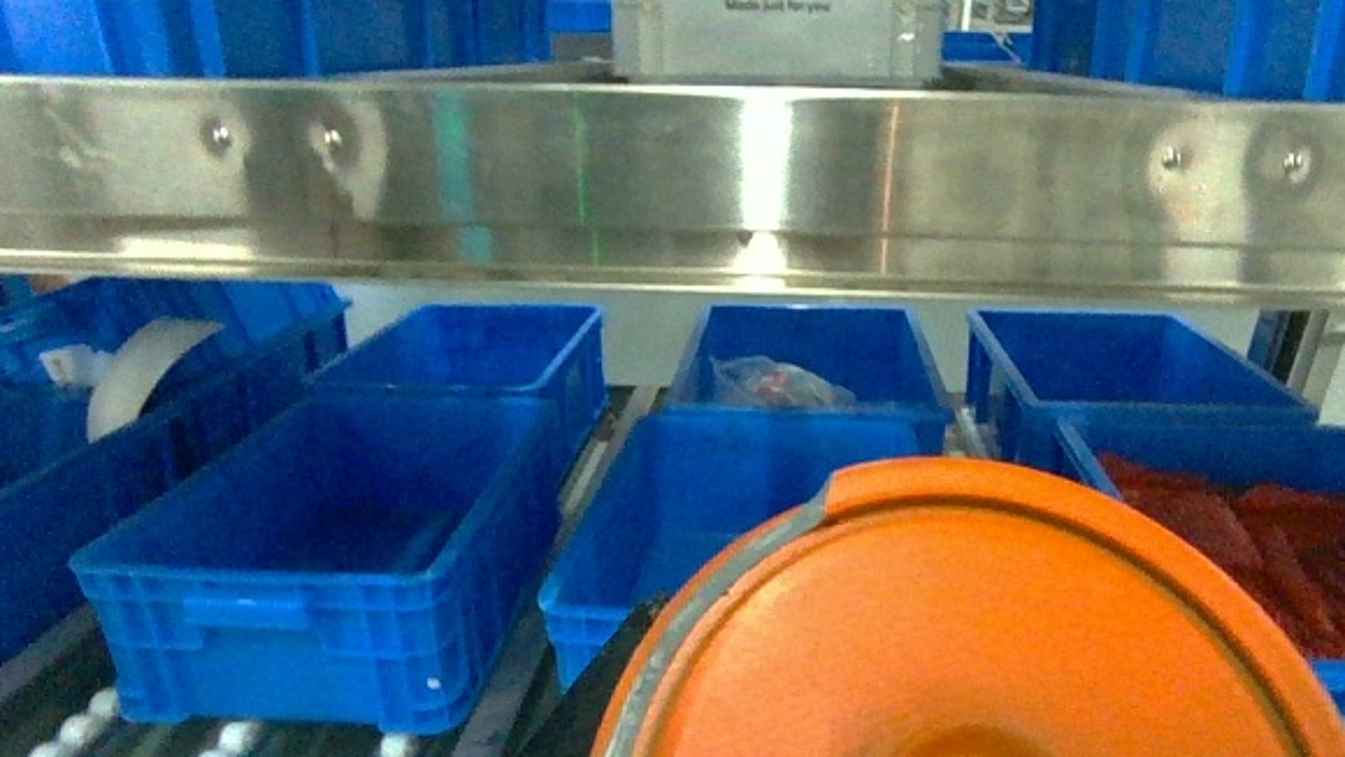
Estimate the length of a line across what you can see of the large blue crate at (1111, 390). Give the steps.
Real size ≈ 45.0 cm
Edge pixels: (967, 387), (1294, 396)
Apparent size = √((1294 - 967)² + (396 - 387)²) = 327 px
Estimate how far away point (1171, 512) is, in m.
1.004
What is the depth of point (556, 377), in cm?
122.4
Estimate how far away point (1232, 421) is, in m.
1.086
